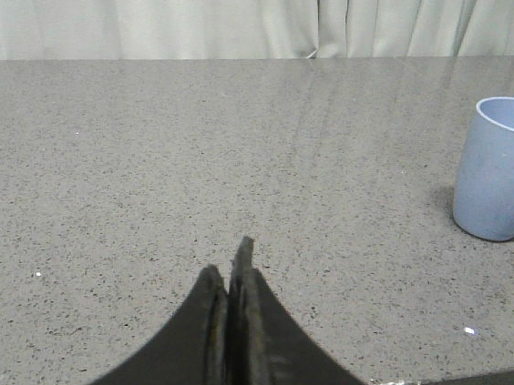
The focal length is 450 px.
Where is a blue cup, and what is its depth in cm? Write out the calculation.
Pixel: (490, 186)
Opposite edges: (489, 97), (489, 239)
Size in the image = 239 - 97 = 142 px
Physical size ≈ 11.9 cm
Distance = focal length * physical size / size in the image = 450 * 11.9 / 142 = 37.7 cm
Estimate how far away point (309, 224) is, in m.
0.399
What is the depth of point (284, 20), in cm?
77.2
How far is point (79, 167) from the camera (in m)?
0.465
